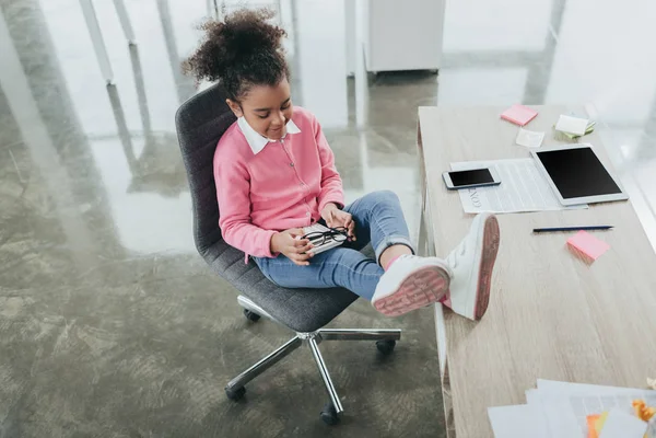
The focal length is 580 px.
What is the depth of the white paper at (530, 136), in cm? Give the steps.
Edges: (516, 136), (542, 141)
Real size parallel to the image plane ~ 7.8 cm
Size in the image = sqrt((542 - 516)**2 + (141 - 136)**2) = 26 px
Depth = focal length * real size / size in the image = 580 * 7.8 / 26 = 174.0 cm
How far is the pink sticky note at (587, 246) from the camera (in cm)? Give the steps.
Edges: (571, 236), (601, 255)
Real size parallel to the image plane ~ 8.1 cm
Size in the image = sqrt((601 - 571)**2 + (255 - 236)**2) = 36 px
Depth = focal length * real size / size in the image = 580 * 8.1 / 36 = 130.5 cm
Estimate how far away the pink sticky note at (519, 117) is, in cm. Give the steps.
Edges: (500, 117), (537, 113)
Real size parallel to the image plane ~ 11.2 cm
Size in the image = sqrt((537 - 500)**2 + (117 - 113)**2) = 37 px
Depth = focal length * real size / size in the image = 580 * 11.2 / 37 = 175.6 cm
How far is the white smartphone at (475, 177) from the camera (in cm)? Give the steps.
Edges: (444, 183), (498, 176)
Real size parallel to the image plane ~ 14.3 cm
Size in the image = sqrt((498 - 444)**2 + (183 - 176)**2) = 54 px
Depth = focal length * real size / size in the image = 580 * 14.3 / 54 = 153.6 cm
